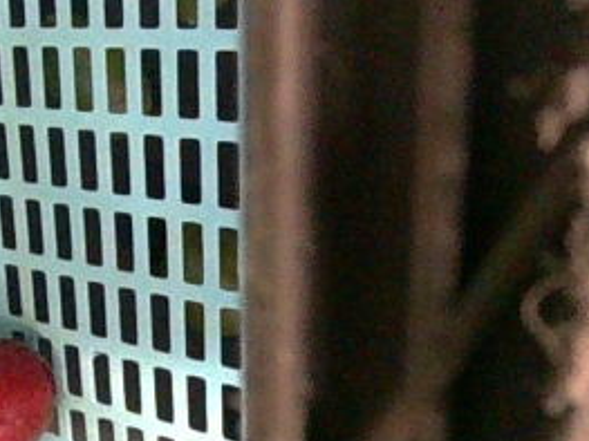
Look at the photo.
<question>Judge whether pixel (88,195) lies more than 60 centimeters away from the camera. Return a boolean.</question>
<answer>false</answer>
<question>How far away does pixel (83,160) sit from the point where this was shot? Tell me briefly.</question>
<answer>Pixel (83,160) is at a depth of 29.5 centimeters.</answer>
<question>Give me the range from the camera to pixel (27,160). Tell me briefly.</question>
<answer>The estimated depth of pixel (27,160) from the camera is 31.3 centimeters.</answer>
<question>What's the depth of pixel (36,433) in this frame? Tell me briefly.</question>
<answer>From the lens, pixel (36,433) is about 30.5 centimeters away.</answer>
